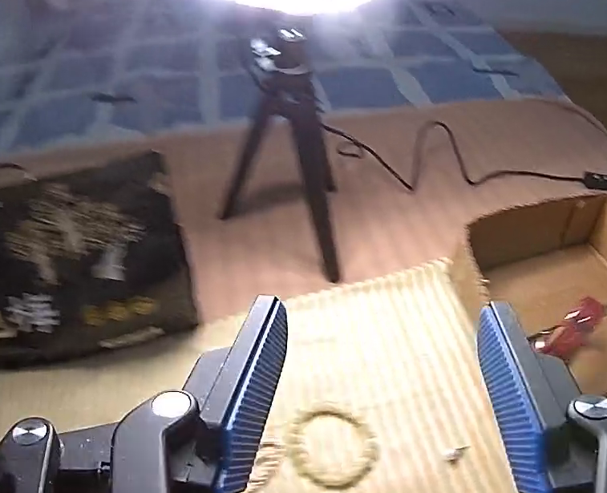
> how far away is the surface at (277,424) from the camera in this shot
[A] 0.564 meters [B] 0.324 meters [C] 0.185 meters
B
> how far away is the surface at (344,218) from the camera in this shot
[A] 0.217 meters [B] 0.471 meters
B
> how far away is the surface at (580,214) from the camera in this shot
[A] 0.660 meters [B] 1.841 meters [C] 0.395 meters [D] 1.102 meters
C
